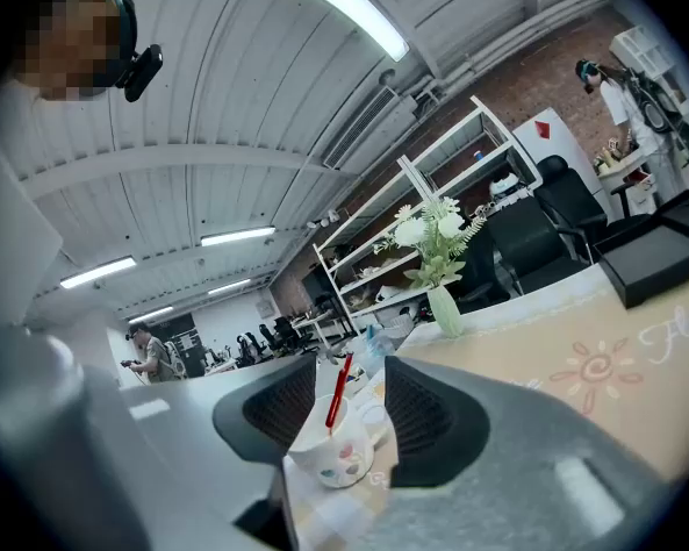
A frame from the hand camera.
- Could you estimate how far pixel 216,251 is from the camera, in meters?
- 3.014 m from the camera.
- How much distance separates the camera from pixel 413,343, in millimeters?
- Around 434 mm.
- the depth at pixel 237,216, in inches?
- The camera is 101.9 in from pixel 237,216.
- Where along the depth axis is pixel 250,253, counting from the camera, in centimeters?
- That's 392.1 cm.
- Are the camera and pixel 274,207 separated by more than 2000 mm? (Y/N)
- Y
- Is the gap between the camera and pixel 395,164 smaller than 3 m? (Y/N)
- Y
